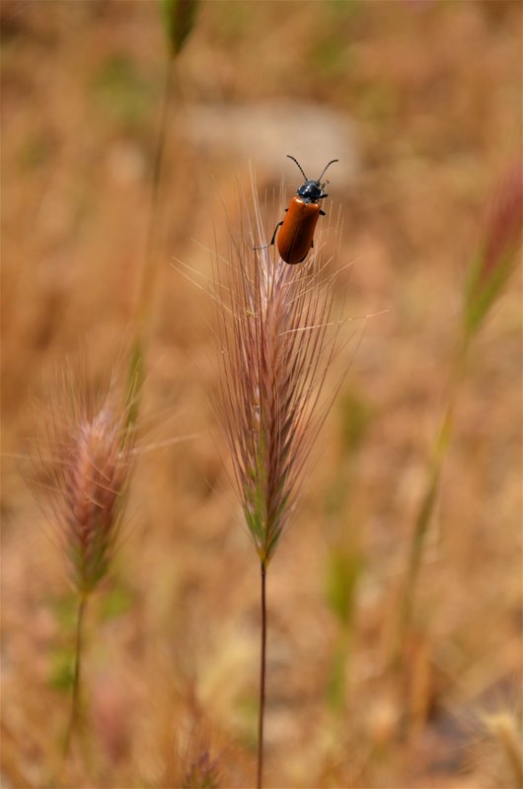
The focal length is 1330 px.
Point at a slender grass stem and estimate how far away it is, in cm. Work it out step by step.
Location: (148, 254)
Opposite edges: (130, 423), (169, 56)
Apparent size = √((169 − 130)² + (423 − 56)²) = 369 px
True size ≈ 6.0 cm
Distance = focal length × true size ÷ apparent size = 1330 × 6.0 ÷ 369 = 21.6 cm
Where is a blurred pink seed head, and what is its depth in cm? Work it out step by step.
Location: (85, 474)
Opposite edges: (69, 370), (87, 593)
Apparent size = √((87 − 69)² + (593 − 370)²) = 224 px
True size ≈ 3.1 cm
Distance = focal length × true size ÷ apparent size = 1330 × 3.1 ÷ 224 = 18.4 cm
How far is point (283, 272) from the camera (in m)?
0.168
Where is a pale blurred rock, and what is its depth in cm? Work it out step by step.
Location: (277, 136)
Opposite edges: (185, 120), (354, 148)
Apparent size = √((354 − 185)² + (148 − 120)²) = 171 px
True size ≈ 6.9 cm
Distance = focal length × true size ÷ apparent size = 1330 × 6.9 ÷ 171 = 53.7 cm
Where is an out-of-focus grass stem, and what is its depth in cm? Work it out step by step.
Location: (475, 314)
Opposite edges: (396, 661), (518, 156)
Apparent size = √((518 − 396)² + (661 − 156)²) = 520 px
True size ≈ 8.3 cm
Distance = focal length × true size ÷ apparent size = 1330 × 8.3 ÷ 520 = 21.2 cm
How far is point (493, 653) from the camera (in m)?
0.284
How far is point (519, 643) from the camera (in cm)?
28.5
